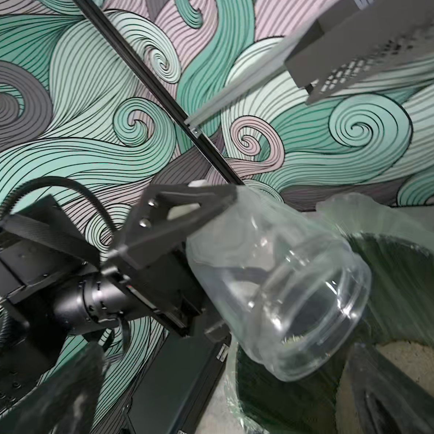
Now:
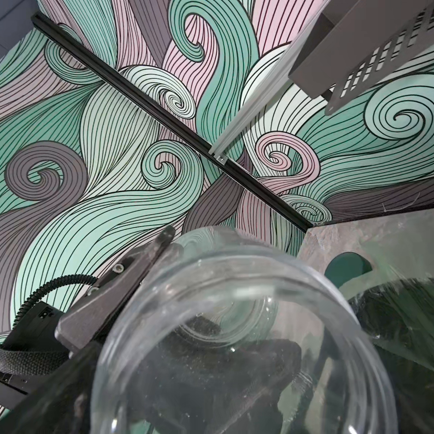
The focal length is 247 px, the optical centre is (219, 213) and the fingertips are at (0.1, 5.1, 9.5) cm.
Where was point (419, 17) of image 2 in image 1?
[387, 46]
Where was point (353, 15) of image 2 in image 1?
[343, 29]
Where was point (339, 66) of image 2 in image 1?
[325, 66]
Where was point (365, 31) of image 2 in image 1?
[350, 44]
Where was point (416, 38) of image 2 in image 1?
[382, 62]
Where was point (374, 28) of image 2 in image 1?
[358, 41]
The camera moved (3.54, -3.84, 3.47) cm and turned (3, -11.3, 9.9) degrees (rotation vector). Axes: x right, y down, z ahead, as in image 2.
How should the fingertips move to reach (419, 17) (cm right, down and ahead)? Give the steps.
Same point in image 1: (387, 46)
Lens distortion: small, but non-square pixels can throw off triangulation
Depth: about 18.8 cm
Right of the camera: about 15.2 cm
Down from the camera: about -14.0 cm
Offset = (right, down, depth) - fingertips = (15.2, -14.0, 18.8) - (0.1, 5.1, 9.5) = (15.1, -19.1, 9.3) cm
Between the fingers? no
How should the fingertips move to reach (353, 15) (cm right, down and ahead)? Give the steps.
Same point in image 1: (343, 29)
Lens distortion: small, but non-square pixels can throw off triangulation
Depth: about 19.4 cm
Right of the camera: about 10.5 cm
Down from the camera: about -14.5 cm
Offset = (right, down, depth) - fingertips = (10.5, -14.5, 19.4) - (0.1, 5.1, 9.5) = (10.4, -19.6, 9.9) cm
Between the fingers? no
